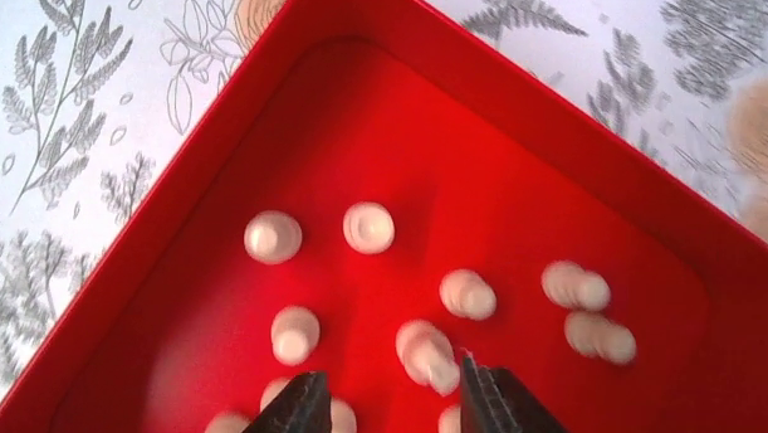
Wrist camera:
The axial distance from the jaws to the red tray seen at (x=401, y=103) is 12.0 centimetres.
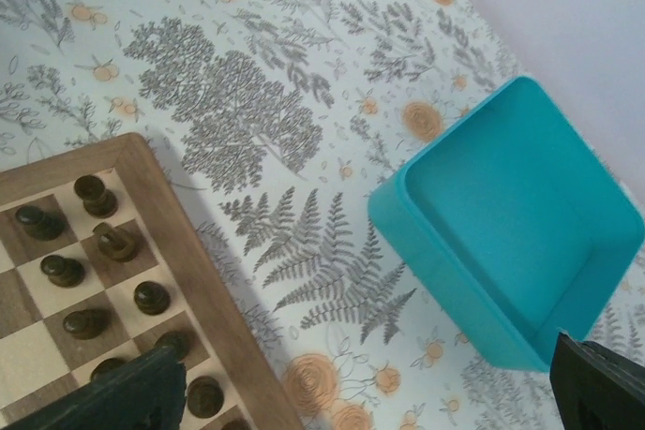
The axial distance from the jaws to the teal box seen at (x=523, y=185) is 29.3 centimetres.
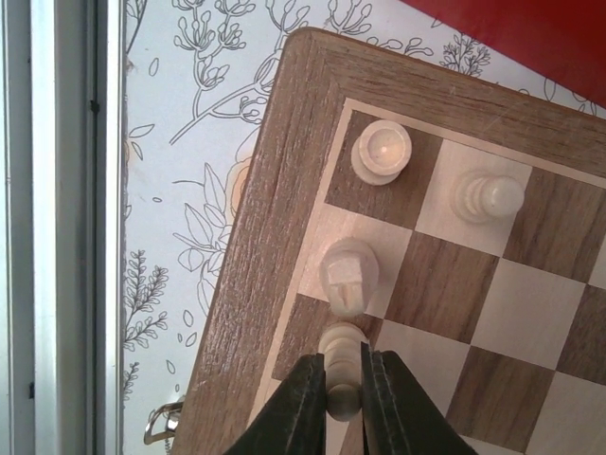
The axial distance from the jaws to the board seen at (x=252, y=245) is 4.5 centimetres.
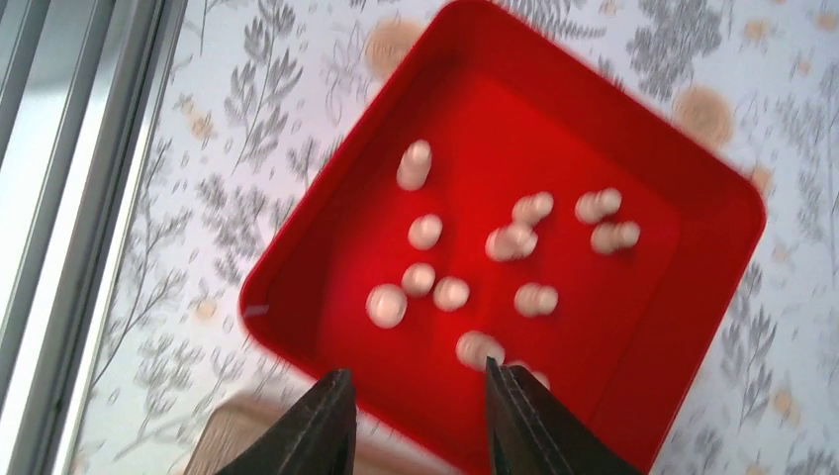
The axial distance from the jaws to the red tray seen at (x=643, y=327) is 12.3 centimetres.
